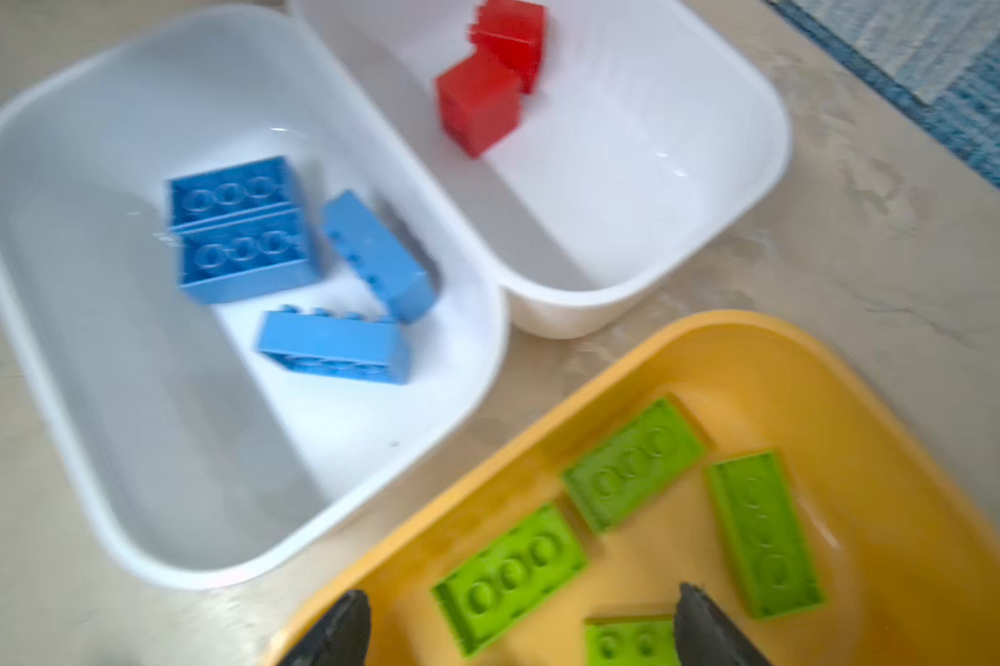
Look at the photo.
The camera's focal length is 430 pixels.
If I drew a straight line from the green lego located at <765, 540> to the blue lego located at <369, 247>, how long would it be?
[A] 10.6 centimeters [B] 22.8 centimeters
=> B
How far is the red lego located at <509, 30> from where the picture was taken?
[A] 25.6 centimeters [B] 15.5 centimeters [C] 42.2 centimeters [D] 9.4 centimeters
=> A
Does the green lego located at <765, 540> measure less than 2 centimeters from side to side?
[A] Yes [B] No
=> B
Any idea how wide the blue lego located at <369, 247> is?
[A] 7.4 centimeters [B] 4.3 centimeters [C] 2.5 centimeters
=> C
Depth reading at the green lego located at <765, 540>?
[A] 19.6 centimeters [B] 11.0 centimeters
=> A
